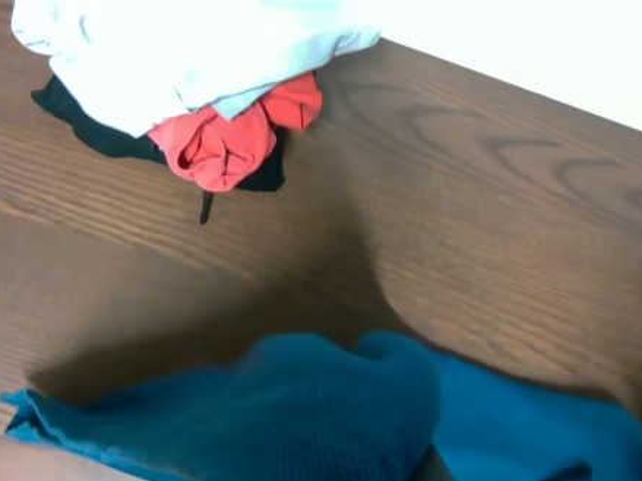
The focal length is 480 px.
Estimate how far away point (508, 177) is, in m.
0.574
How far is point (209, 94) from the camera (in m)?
0.373
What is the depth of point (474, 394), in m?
0.475
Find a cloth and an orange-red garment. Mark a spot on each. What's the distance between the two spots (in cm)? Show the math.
Cloth: pixel (155, 59), depth ≈ 36.4 cm
Orange-red garment: pixel (217, 148), depth ≈ 41.0 cm
Offset in the image plane ≈ 6.7 cm
Depth offset = 41.0 − 36.4 = 4.6 cm
Distance = √(offset in the image plane² + depth offset²) = √(6.7² + 4.6²) = 8.1 cm
